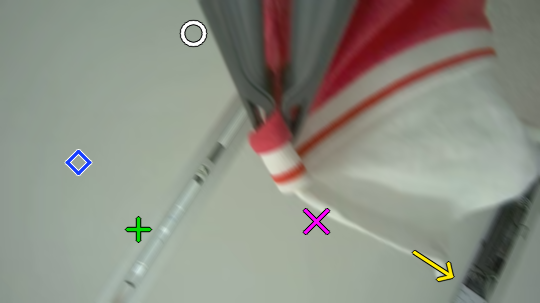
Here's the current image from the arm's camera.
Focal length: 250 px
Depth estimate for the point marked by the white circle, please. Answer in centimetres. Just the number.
59.5
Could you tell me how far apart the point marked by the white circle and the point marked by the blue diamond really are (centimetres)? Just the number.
38.2
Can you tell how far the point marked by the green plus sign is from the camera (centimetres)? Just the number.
59.3
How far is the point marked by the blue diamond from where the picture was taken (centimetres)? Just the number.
55.9
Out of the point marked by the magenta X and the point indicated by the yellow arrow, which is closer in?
point marked by the magenta X
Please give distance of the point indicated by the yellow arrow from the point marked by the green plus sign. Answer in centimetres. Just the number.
101.3
